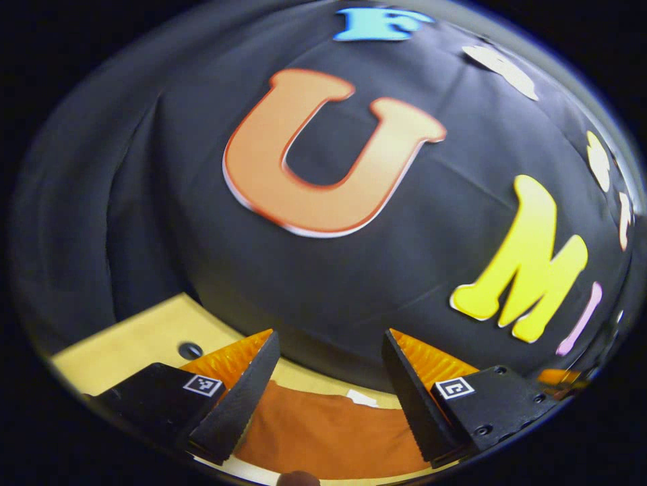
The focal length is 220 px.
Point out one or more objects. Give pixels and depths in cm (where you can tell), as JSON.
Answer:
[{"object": "small white tag", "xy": [362, 398], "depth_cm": 42.8}, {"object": "orange garment", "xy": [331, 432]}, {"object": "table", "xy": [129, 341]}]

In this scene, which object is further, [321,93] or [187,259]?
[187,259]

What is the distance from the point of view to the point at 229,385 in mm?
70

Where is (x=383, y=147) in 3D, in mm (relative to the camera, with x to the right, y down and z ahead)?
(90, -169, 296)

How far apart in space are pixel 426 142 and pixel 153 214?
0.54 meters

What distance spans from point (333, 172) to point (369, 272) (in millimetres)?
183

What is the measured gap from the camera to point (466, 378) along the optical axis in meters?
0.06

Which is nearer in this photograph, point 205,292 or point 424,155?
point 424,155

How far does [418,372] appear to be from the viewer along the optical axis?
79mm

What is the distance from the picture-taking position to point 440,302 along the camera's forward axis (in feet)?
1.06

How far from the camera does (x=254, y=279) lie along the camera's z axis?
0.36 m

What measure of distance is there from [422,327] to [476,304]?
116 mm

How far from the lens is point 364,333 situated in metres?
0.35

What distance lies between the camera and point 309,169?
31.8 cm

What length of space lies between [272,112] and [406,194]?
0.915 ft

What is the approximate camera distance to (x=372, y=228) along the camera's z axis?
313 mm

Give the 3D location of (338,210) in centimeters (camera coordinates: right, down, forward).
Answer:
(2.2, -5.4, 31.1)
